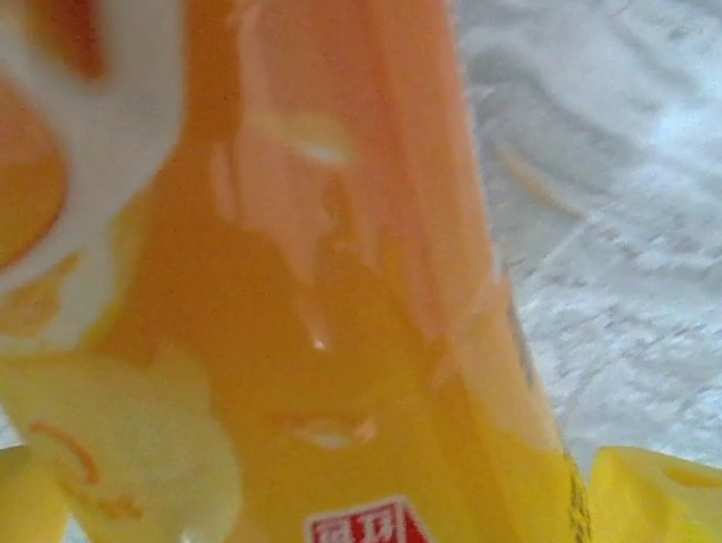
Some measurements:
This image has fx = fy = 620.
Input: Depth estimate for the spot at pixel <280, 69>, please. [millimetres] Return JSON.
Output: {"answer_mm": 78}
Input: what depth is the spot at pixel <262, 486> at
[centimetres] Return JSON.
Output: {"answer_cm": 7.1}
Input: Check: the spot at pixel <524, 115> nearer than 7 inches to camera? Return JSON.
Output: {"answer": true}
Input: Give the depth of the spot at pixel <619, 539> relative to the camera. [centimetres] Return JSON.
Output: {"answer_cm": 8.8}
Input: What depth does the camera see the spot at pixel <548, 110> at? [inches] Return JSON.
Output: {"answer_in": 4.2}
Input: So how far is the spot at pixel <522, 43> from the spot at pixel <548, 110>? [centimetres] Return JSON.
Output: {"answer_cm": 1.2}
